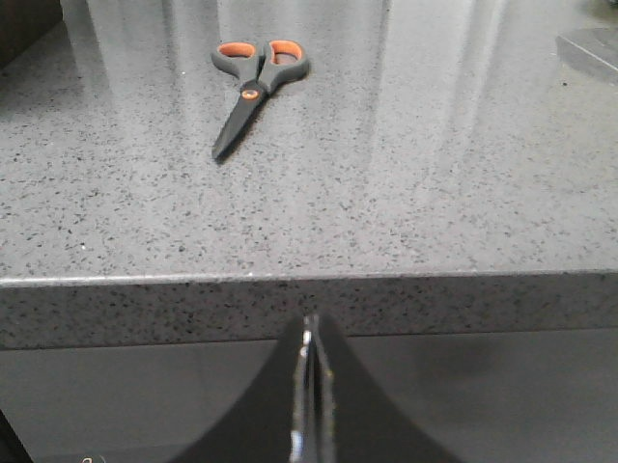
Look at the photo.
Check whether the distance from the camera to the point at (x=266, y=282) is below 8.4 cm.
no

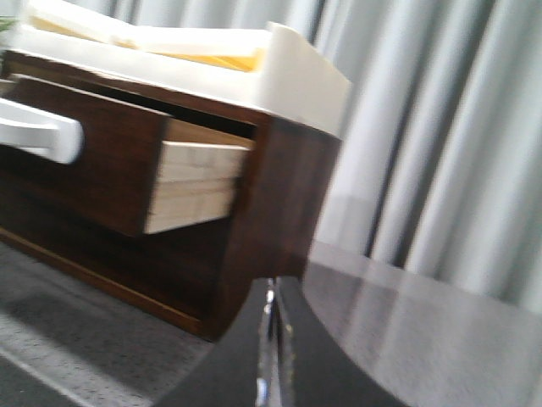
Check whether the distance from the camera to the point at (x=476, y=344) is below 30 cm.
no

